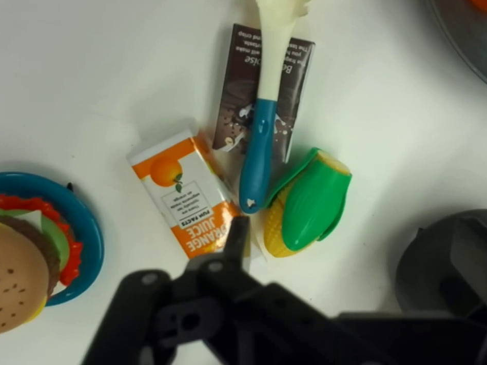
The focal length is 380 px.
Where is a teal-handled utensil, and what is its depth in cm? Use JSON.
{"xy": [257, 149], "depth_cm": 21.5}
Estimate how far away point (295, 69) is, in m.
0.216
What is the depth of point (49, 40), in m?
0.219
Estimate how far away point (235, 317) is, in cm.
9.6
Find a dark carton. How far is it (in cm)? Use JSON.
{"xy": [234, 93], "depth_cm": 21.7}
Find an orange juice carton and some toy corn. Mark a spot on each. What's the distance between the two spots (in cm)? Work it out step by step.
Orange juice carton: pixel (172, 193), depth ≈ 20.5 cm
Toy corn: pixel (314, 206), depth ≈ 21.4 cm
Gap in the image plane ≈ 7.9 cm
Depth gap = 21.4 − 20.5 = 0.9 cm
Straight-line distance = √(gap in the image plane² + depth gap²) = √(7.9² + 0.9²) = 8.0 cm
